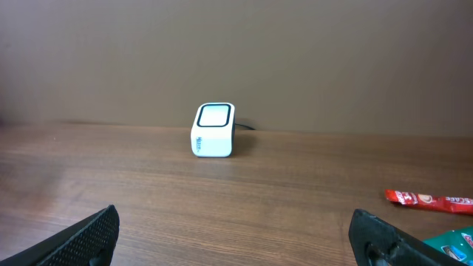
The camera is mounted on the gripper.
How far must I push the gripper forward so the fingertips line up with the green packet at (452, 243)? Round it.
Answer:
About 11 centimeters along the axis.
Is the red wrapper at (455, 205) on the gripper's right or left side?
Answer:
Right!
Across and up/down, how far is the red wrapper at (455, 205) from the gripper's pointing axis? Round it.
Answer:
Move the gripper 32 centimeters right and 17 centimeters down.
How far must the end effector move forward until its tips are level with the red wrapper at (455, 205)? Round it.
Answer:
About 20 centimeters along the axis.
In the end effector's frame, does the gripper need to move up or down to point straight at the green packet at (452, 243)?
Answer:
It's down in the gripper's frame.
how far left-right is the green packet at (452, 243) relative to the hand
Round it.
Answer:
Something like 23 centimeters right.
